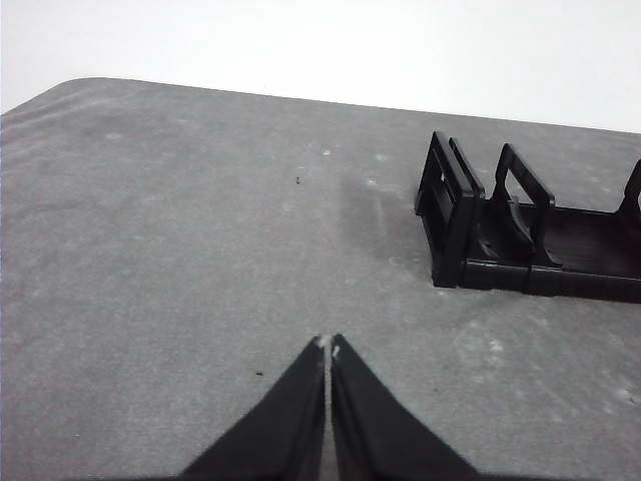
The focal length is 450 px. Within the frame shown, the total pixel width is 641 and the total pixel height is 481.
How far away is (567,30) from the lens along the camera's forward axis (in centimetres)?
64.7

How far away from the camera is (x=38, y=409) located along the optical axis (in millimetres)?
225

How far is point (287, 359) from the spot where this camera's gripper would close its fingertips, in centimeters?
15.1

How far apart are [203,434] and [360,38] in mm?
593

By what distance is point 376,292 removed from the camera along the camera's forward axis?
326 millimetres

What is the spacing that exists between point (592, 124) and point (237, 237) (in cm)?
63.1

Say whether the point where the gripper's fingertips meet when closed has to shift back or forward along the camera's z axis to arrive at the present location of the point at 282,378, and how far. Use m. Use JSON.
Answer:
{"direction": "back", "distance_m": 0.026}

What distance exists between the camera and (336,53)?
26.41 inches

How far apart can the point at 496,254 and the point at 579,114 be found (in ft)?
1.557

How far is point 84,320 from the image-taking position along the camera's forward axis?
0.911 ft

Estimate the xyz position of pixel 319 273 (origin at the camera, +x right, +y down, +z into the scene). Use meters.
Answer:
(-0.006, 0.024, 0.339)

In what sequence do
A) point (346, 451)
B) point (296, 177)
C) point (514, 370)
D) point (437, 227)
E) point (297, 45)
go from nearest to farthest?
point (346, 451) < point (514, 370) < point (437, 227) < point (296, 177) < point (297, 45)

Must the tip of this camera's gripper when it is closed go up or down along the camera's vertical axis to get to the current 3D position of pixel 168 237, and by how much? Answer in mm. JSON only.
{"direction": "up", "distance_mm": 32}

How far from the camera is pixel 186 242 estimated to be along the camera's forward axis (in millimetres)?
355

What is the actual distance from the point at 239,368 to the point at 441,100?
1.896 ft

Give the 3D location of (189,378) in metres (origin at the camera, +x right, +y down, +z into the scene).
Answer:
(-0.076, 0.075, 0.249)

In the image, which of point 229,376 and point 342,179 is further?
point 342,179

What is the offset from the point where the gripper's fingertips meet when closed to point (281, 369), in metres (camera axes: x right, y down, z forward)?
(-0.027, 0.044, 0.137)

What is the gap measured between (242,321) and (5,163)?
31.7 centimetres

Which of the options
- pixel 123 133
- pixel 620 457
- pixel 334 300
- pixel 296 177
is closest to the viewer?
pixel 620 457

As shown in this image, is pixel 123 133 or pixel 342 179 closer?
pixel 342 179

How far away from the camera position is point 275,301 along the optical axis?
307 millimetres

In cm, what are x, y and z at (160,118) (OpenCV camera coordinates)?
(-21.0, -15.3, 57.3)

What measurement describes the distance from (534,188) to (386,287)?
0.430 ft

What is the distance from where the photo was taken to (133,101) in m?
0.615

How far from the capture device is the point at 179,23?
655mm

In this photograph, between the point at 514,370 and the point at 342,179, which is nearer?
the point at 514,370
